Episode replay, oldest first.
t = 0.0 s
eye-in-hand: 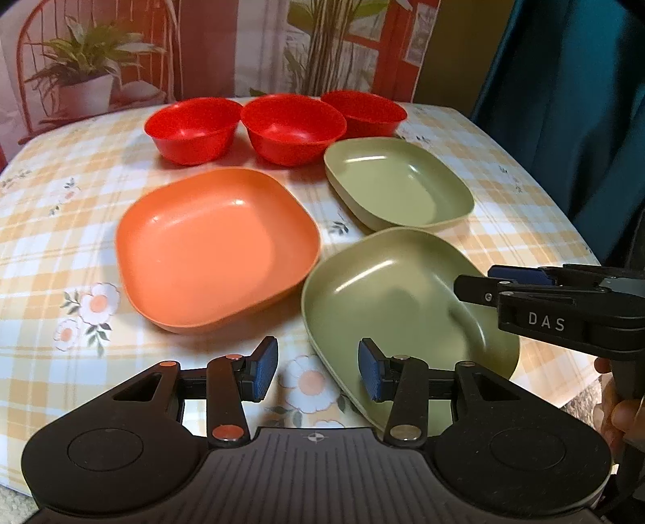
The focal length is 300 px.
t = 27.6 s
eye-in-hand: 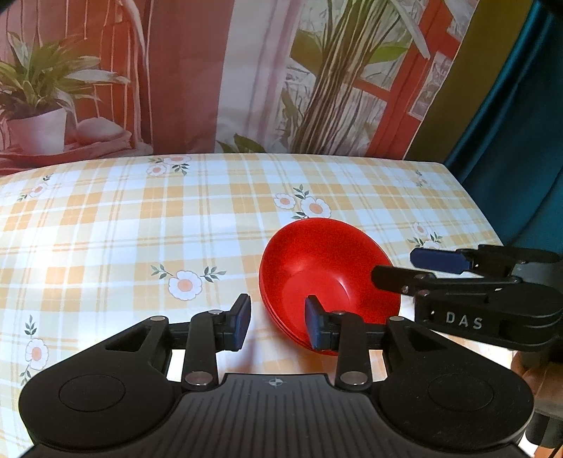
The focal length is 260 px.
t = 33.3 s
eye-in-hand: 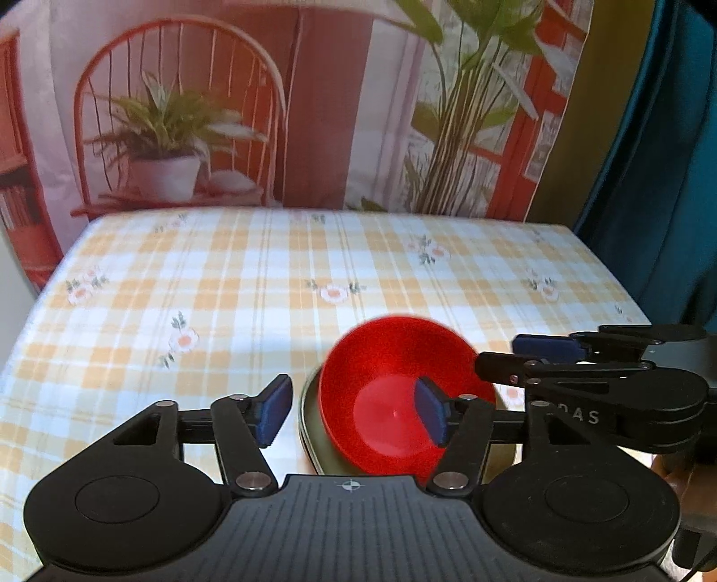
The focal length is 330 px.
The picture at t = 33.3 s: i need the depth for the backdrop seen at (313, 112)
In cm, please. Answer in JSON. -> {"value_cm": 44.0}
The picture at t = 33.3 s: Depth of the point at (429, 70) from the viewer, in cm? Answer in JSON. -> {"value_cm": 40.2}
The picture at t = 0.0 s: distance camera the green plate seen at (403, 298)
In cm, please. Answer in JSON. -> {"value_cm": 19.3}
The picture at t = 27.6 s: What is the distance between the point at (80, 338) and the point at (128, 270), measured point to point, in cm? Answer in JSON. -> {"value_cm": 7.7}
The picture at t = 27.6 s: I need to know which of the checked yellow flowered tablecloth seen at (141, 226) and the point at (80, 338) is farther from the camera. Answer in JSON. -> {"value": "checked yellow flowered tablecloth seen at (141, 226)"}
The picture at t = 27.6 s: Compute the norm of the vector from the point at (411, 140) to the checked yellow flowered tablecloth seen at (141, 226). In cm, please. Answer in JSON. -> {"value_cm": 47.7}
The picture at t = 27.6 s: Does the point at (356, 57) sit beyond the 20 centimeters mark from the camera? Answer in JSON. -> {"value": true}
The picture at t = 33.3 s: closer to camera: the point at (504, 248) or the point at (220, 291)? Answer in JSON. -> {"value": "point at (220, 291)"}
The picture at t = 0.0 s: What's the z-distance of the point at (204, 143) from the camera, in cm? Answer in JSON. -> {"value_cm": 25.5}
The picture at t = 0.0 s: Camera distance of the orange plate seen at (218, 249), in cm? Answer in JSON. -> {"value_cm": 21.9}
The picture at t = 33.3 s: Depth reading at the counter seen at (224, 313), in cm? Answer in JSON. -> {"value_cm": 31.2}
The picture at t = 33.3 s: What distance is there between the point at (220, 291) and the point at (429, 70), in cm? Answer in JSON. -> {"value_cm": 42.0}
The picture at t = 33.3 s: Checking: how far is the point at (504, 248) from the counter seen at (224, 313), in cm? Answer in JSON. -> {"value_cm": 40.3}
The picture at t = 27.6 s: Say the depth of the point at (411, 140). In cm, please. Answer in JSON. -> {"value_cm": 44.2}
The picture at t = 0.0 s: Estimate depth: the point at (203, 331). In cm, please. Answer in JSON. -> {"value_cm": 16.9}
